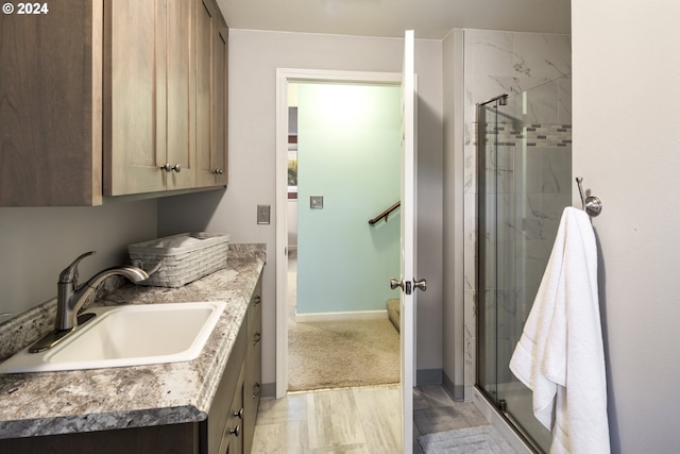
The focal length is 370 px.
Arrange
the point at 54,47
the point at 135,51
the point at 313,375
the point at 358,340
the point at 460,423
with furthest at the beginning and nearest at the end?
the point at 358,340 → the point at 313,375 → the point at 460,423 → the point at 135,51 → the point at 54,47

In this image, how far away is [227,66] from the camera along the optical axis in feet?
7.30

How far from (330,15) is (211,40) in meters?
0.67

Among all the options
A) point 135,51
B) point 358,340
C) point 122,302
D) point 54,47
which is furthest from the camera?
point 358,340

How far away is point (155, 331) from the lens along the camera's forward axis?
50.9 inches

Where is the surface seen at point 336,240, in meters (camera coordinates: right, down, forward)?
(-0.04, 0.13, 3.60)

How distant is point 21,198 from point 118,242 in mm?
1006

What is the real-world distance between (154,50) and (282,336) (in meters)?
1.72

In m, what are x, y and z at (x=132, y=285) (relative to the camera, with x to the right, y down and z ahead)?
(-0.93, 0.26, 1.66)

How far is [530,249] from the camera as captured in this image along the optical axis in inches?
75.8

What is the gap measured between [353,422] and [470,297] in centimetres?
100

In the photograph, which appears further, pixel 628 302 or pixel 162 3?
pixel 162 3

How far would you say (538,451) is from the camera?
170 centimetres

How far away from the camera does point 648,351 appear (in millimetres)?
833

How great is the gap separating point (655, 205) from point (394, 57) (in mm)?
1873

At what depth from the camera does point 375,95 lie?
3512 millimetres

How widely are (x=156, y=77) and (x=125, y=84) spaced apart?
0.79 ft

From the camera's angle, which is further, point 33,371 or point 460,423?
point 460,423

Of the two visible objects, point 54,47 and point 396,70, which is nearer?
point 54,47

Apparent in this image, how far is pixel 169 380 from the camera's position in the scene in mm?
810

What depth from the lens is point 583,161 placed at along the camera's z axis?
3.33ft

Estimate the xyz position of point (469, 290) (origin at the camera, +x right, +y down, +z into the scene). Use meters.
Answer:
(0.79, 0.39, 2.27)

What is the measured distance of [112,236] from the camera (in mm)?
1653
